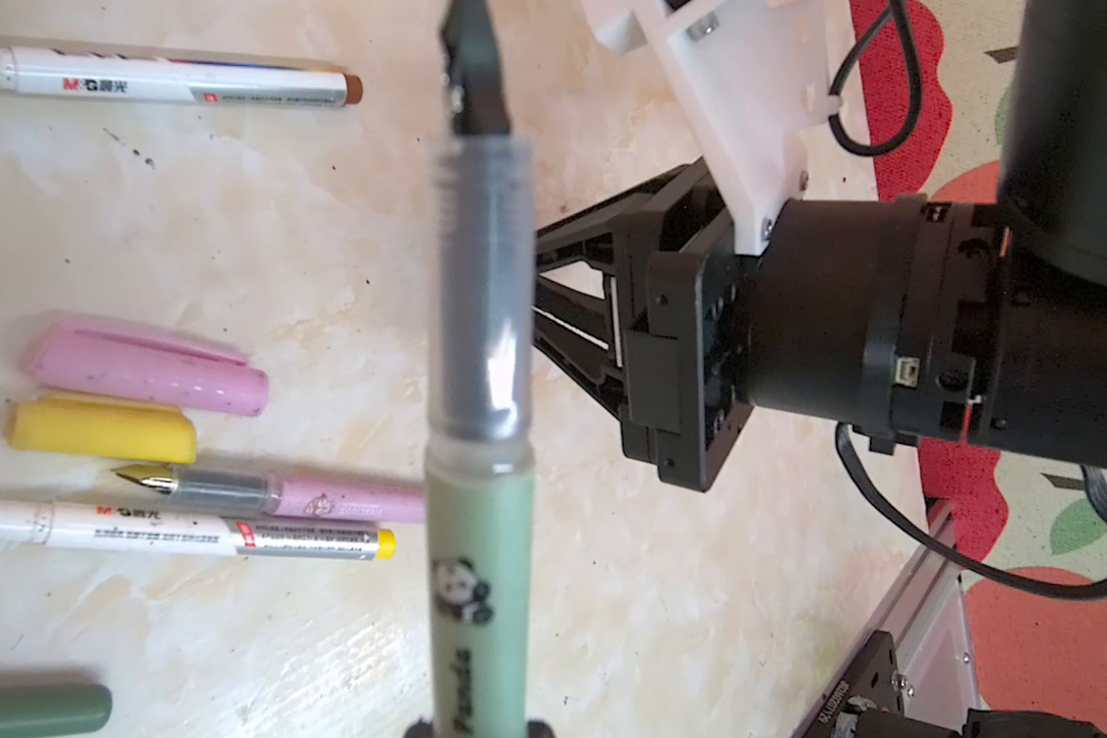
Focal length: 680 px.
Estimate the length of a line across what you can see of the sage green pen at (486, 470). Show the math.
True size ≈ 1.1 cm
Endpoints: (426, 470), (533, 470)
Size in the image = 533 - 426 = 107 px
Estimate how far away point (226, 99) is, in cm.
20.2
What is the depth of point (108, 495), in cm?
17.9
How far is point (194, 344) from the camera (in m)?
0.191
